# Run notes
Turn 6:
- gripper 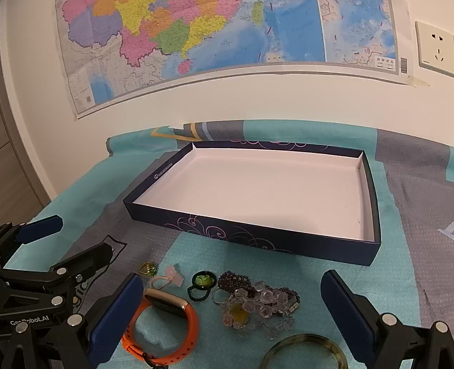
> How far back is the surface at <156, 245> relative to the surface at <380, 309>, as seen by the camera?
~4.4 inches
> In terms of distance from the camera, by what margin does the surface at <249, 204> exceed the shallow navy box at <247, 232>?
~2.6 inches
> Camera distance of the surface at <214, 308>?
~6.2 inches
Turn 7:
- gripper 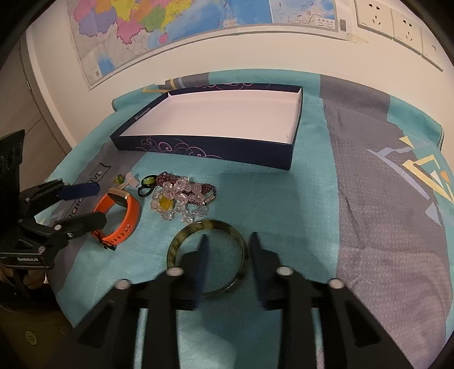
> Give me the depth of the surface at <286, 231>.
~5.0 inches
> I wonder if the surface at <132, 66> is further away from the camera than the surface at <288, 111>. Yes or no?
yes
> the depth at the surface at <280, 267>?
~3.1 inches
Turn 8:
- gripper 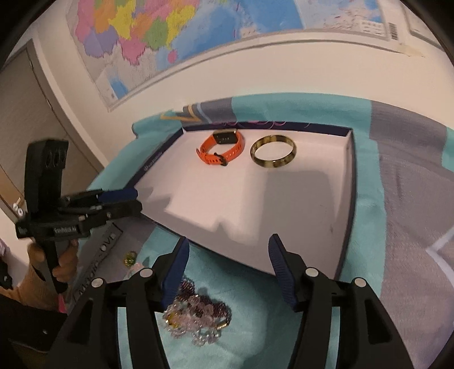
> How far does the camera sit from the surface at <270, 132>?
~9.2 inches
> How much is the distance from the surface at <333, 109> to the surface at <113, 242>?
~15.7 inches
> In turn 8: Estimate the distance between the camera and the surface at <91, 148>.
~41.4 inches
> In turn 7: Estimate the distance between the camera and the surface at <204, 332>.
~3.6 inches
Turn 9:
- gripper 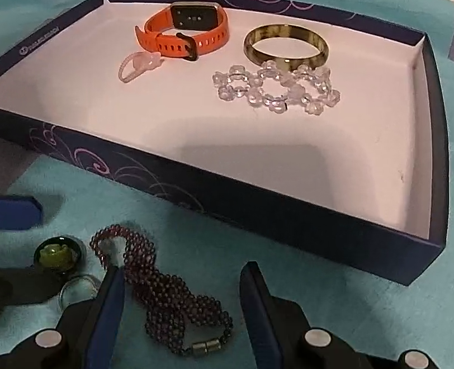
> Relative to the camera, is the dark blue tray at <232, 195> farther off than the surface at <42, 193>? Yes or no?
no
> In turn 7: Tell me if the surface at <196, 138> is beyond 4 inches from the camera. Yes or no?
yes
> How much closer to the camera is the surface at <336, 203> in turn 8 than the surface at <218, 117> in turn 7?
4.3 inches
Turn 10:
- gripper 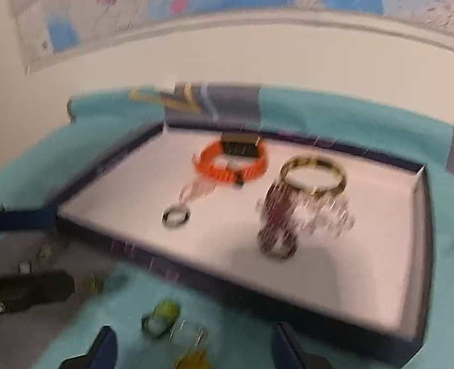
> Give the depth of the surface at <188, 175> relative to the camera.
~11.8 inches
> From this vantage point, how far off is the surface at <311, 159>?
~11.4 inches
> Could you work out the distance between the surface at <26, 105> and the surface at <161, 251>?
~32.7 inches
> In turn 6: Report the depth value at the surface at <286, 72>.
~13.7 inches
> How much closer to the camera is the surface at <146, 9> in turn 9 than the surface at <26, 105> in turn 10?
17.4 inches
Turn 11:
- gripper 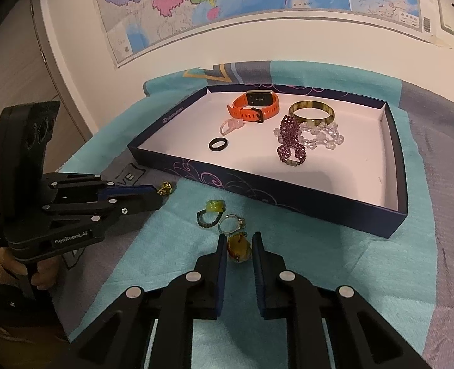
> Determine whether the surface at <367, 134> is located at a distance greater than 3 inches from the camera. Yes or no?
yes
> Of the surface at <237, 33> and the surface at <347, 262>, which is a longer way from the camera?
the surface at <237, 33>
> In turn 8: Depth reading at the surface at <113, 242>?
~8.7 inches
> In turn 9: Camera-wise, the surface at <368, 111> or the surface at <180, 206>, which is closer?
the surface at <180, 206>
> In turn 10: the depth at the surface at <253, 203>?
~9.9 inches
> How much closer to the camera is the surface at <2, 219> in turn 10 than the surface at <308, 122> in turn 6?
8.0 inches
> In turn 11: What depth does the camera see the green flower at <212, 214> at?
~6.3 inches
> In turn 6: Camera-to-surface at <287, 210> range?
~9.5 inches
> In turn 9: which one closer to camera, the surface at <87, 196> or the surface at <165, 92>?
the surface at <87, 196>
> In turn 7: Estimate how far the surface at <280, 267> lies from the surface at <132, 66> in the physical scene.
~25.0 inches
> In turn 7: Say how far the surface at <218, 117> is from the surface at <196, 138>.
~4.1 inches
